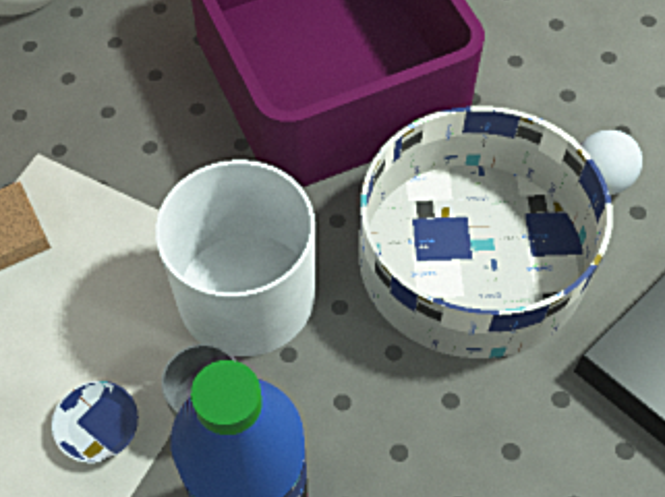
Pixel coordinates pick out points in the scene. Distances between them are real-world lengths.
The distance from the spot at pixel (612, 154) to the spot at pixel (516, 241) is 0.080 m.
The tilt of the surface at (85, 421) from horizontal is 0 degrees.
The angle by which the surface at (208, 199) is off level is 89 degrees.
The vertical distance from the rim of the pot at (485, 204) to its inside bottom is 0.060 m.
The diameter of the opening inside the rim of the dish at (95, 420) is 0.052 m.
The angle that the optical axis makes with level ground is 59 degrees.
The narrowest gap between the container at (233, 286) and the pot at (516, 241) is 0.031 m.
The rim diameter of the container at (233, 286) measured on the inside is 0.089 m.
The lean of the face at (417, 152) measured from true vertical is 0 degrees.
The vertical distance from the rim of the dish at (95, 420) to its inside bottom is 0.008 m.
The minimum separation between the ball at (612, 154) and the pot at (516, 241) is 0.010 m.
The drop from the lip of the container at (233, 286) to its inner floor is 0.081 m.
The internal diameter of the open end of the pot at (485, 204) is 0.144 m.
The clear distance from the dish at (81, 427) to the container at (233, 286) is 0.057 m.
